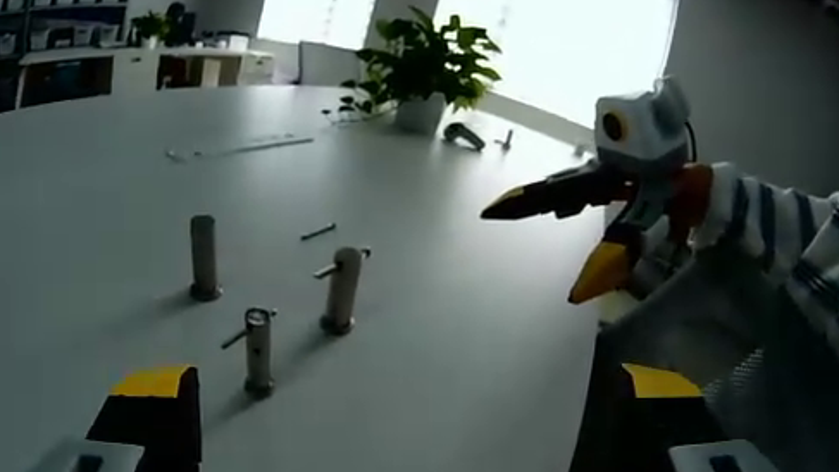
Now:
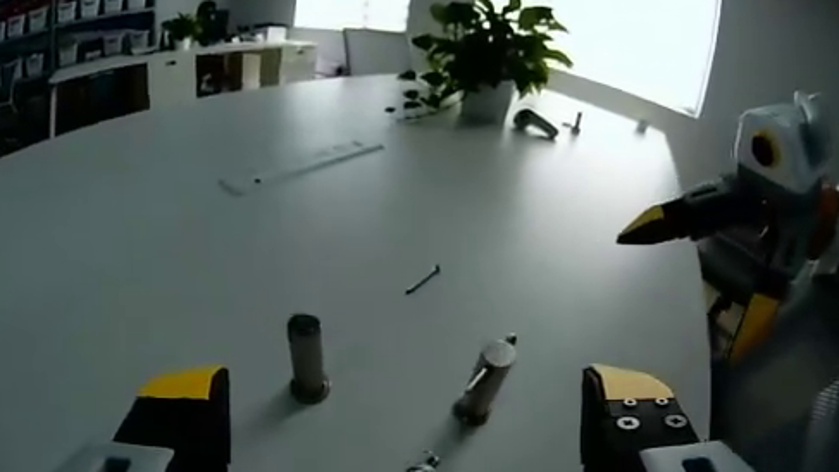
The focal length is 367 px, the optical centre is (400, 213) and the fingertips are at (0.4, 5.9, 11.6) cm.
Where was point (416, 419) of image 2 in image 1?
[286, 326]
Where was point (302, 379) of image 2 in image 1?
[199, 277]
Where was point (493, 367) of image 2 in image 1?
[343, 267]
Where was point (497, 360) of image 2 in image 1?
[347, 263]
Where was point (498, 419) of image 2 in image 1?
[361, 333]
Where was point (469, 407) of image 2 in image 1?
[330, 316]
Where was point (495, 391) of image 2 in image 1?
[351, 301]
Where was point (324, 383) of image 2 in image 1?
[219, 289]
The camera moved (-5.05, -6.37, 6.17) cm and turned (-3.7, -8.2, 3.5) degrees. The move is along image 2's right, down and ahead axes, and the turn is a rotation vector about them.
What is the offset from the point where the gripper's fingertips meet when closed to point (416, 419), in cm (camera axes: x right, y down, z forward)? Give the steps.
Same point in image 1: (286, 326)
Lens distortion: too large to triangulate
Depth by eye ~ 21.0 cm
Right of the camera ~ 1.0 cm
Down from the camera ~ 13.3 cm
Offset = (right, down, depth) - fingertips = (1.0, 13.3, 21.0) - (0.4, 5.9, 11.6) = (0.6, 7.4, 9.4) cm
Between the fingers? no
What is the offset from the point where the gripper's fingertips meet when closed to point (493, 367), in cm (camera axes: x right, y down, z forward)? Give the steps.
Same point in image 1: (343, 267)
Lens distortion: too large to triangulate
Depth by eye ~ 18.0 cm
Right of the camera ~ 5.0 cm
Down from the camera ~ 8.3 cm
Offset = (right, down, depth) - fingertips = (5.0, 8.3, 18.0) - (0.4, 5.9, 11.6) = (4.6, 2.4, 6.4) cm
Between the fingers? no
